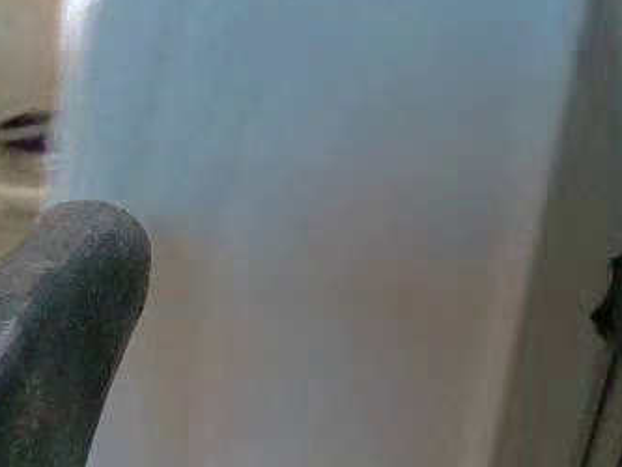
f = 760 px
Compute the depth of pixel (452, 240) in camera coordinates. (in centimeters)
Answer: About 10.4 cm
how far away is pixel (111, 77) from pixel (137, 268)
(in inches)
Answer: About 1.2 in
